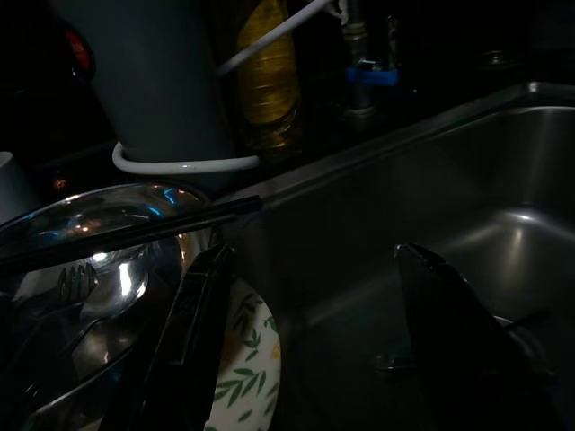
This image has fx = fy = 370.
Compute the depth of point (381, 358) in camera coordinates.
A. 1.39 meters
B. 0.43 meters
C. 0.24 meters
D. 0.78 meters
B.
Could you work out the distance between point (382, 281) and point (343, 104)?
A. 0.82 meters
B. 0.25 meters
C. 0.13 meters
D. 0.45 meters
B.
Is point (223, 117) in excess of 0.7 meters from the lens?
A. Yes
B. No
B.
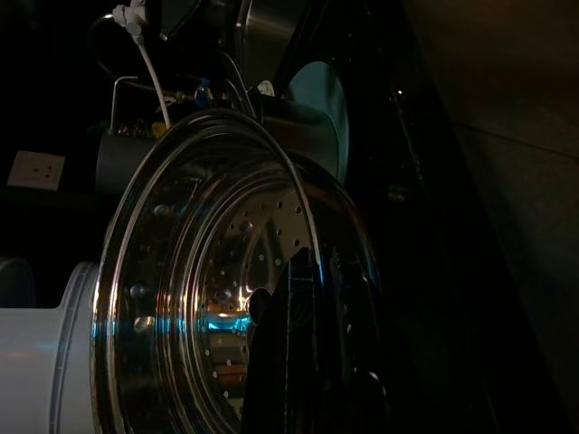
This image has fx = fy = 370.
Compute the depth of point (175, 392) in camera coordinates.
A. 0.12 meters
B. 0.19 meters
B.
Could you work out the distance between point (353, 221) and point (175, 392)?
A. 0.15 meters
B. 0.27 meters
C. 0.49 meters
A.
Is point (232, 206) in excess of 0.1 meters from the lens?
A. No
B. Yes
B.
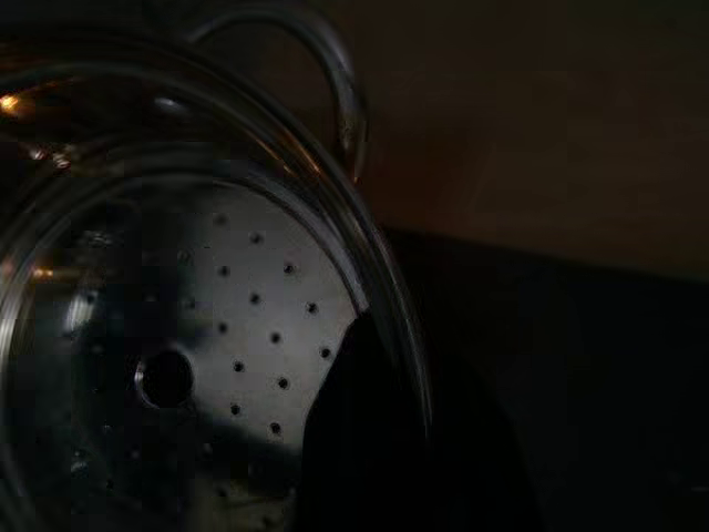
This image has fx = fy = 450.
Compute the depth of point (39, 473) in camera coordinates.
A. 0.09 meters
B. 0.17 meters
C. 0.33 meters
B.
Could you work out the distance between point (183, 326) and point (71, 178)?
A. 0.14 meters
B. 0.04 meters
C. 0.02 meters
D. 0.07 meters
D.
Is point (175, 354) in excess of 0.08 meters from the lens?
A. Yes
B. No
A.
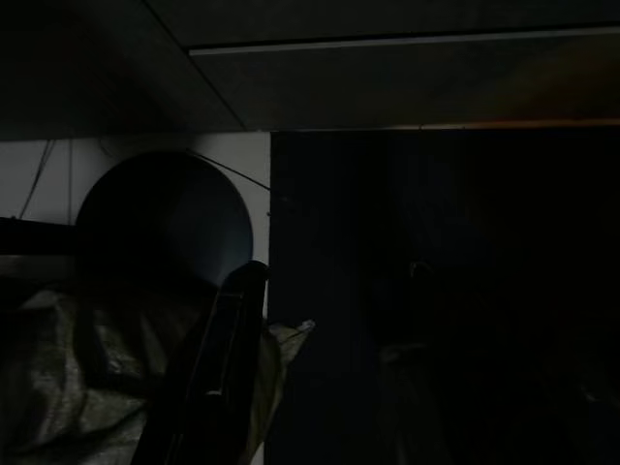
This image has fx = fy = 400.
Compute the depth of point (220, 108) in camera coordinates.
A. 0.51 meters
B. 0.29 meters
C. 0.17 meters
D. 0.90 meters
A.
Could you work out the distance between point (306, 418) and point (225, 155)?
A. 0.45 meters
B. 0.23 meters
A.
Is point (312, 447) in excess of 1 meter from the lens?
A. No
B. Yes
A.
